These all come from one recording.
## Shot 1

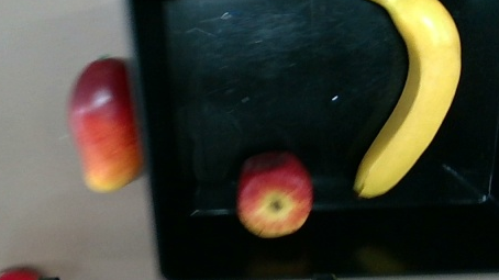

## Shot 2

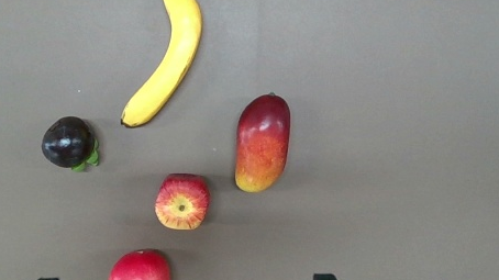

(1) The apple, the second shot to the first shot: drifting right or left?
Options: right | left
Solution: right
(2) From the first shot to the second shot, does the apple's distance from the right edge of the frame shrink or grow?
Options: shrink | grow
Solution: grow
